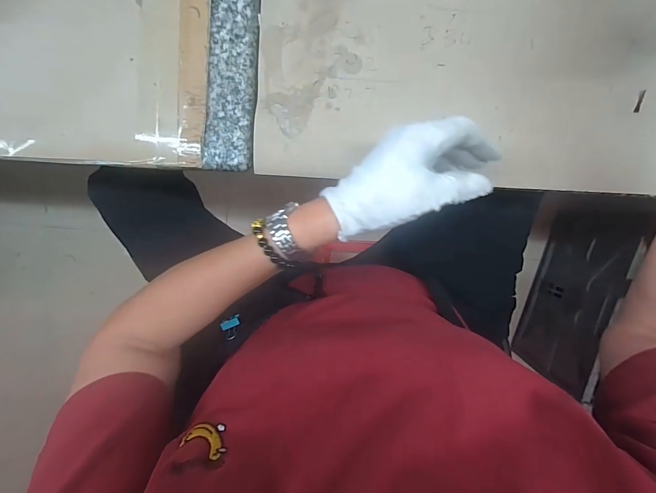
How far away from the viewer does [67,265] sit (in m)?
1.25

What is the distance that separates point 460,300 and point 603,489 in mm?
297

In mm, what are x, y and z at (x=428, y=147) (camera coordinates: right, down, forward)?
(73, -72, 256)

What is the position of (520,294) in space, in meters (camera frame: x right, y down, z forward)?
(0.586, 0.146, 1.073)

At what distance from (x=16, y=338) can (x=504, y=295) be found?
1595mm

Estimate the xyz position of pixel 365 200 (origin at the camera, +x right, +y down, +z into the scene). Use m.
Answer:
(0.028, -0.035, 0.264)

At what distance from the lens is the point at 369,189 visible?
0.868 ft

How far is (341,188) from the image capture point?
0.28m

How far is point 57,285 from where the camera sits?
4.217 feet

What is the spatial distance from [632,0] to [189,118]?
0.43 m

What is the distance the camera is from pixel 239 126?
36.2 cm

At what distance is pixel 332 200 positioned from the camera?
0.27 m

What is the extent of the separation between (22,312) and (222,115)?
1.35 metres

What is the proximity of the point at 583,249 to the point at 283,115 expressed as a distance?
85.8 cm

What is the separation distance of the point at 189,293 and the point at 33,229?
1206 millimetres

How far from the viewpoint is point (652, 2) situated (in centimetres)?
31.5

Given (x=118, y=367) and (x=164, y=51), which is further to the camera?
(x=164, y=51)

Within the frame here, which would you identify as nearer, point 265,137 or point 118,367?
point 118,367

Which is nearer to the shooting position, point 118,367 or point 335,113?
point 118,367

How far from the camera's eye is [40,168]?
1.10 metres

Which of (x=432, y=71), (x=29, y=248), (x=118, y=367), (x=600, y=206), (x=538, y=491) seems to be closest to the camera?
(x=538, y=491)

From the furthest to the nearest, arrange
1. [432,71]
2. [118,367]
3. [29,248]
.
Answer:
[29,248] > [432,71] > [118,367]

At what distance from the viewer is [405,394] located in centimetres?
23.0
